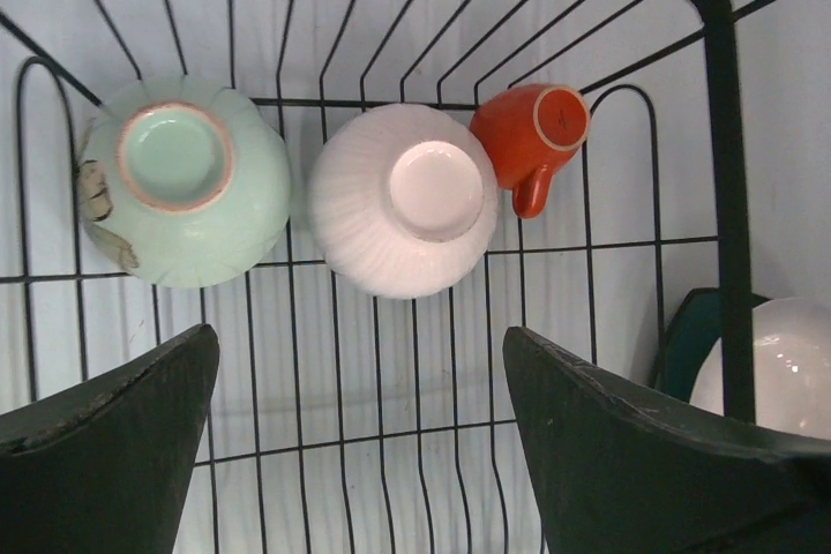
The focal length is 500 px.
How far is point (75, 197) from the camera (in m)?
0.289
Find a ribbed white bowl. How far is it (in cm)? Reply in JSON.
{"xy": [403, 181], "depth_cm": 24.8}
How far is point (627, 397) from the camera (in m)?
0.089
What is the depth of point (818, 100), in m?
0.438
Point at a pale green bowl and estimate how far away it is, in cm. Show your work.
Pixel: (182, 185)
Opposite edges: (77, 181), (290, 181)
Size in pixels = 290 - 77 = 213 px
True size ≈ 10.4 cm
Distance = focal length × true size / size in pixels = 500 × 10.4 / 213 = 24.4 cm
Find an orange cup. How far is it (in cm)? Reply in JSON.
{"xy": [529, 126], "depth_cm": 27.9}
